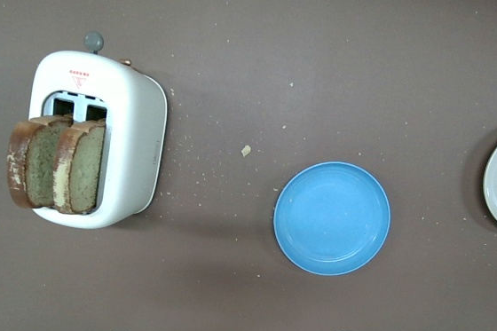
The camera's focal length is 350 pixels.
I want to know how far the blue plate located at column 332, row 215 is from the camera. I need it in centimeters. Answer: Looks like 60 centimeters.
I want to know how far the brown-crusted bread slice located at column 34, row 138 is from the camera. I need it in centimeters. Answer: Looks like 36 centimeters.
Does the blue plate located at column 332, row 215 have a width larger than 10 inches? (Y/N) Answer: N.
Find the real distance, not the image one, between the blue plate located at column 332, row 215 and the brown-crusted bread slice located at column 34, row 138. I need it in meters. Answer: Just about 0.45 meters.
